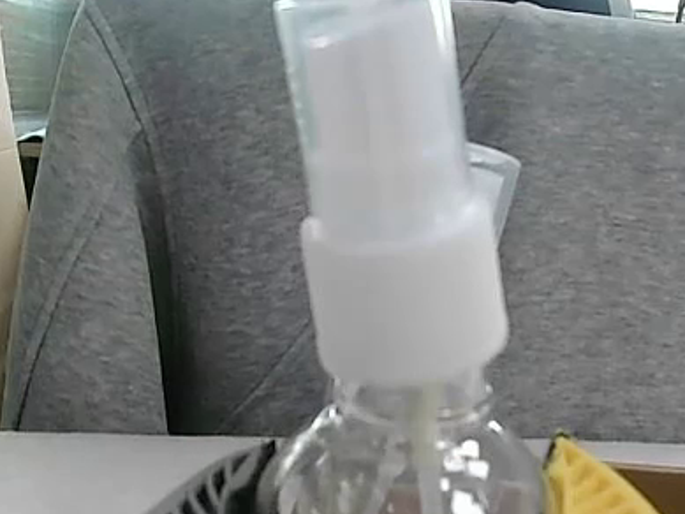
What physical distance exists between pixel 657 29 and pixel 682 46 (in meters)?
0.013

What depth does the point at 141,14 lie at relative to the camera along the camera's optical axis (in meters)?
0.356

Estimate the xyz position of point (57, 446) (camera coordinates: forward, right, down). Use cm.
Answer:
(34.3, -12.2, 8.1)

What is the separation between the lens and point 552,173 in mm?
340

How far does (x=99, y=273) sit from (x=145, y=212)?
0.035 m

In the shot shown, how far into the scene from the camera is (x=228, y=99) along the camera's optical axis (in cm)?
35.4

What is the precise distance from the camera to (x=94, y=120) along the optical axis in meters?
0.360

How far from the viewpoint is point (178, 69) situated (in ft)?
1.169

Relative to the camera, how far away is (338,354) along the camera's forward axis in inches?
3.86

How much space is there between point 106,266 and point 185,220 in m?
0.041

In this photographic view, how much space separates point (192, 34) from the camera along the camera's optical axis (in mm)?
353

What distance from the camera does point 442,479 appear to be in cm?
9.6

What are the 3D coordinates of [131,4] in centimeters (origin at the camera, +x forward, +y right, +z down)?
(35.6, -9.2, -11.0)

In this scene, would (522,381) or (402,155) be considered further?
(522,381)

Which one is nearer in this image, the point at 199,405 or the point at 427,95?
the point at 427,95

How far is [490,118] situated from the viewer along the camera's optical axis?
0.338m

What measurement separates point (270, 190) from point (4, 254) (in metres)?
1.082

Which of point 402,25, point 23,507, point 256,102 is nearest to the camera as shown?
point 402,25

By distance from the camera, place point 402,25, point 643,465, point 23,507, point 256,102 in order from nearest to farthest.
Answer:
point 402,25
point 643,465
point 23,507
point 256,102

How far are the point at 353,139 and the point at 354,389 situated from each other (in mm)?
31

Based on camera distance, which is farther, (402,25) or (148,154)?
(148,154)

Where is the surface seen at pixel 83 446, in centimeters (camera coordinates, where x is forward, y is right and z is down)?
(34.4, -11.2, 8.2)

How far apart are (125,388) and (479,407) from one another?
0.965 feet
